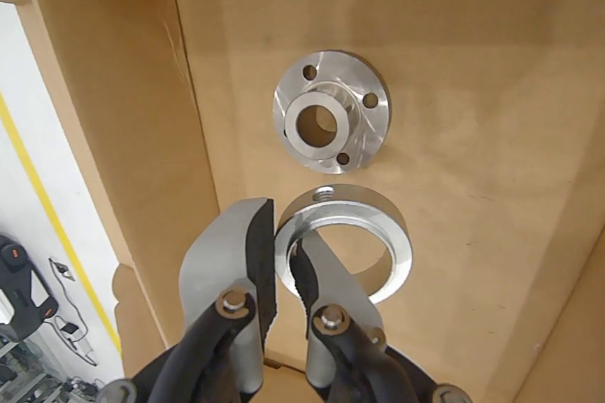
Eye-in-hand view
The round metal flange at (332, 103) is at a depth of 13.5 cm.
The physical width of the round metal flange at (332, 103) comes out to 5.4 cm.
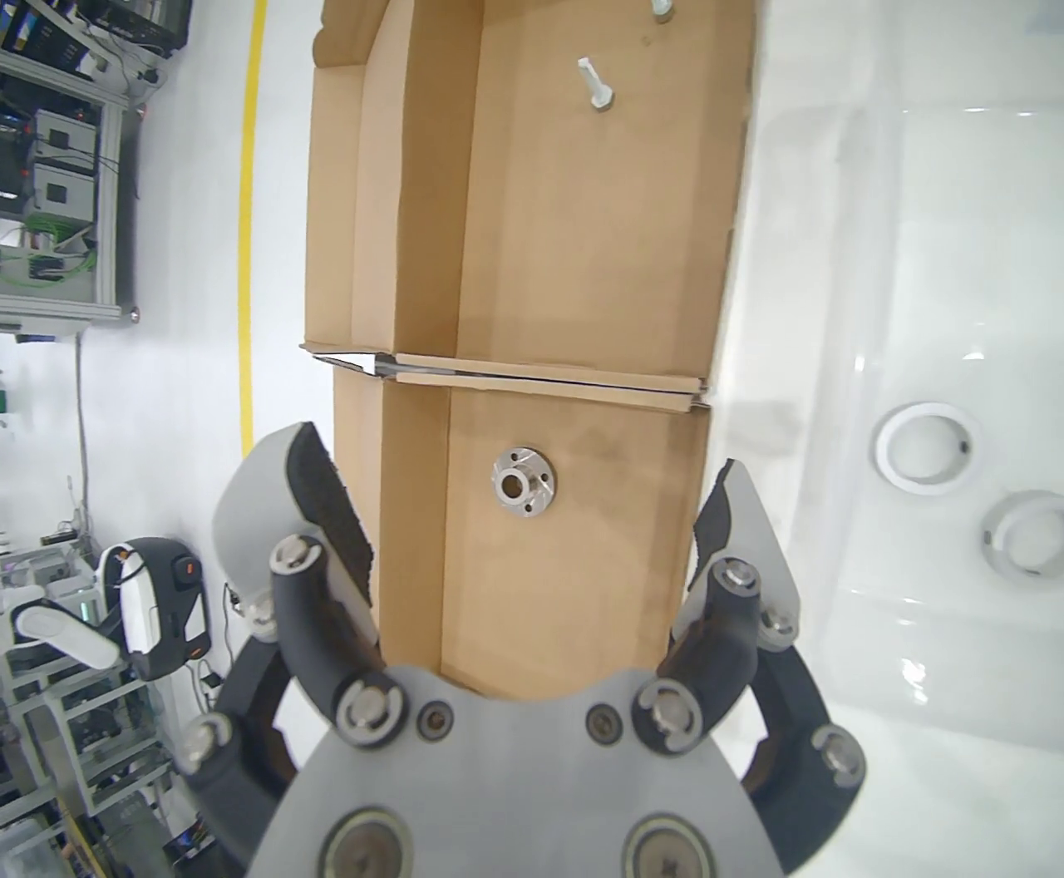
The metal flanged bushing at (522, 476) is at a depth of 29.9 cm.
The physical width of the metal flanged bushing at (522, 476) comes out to 4.9 cm.
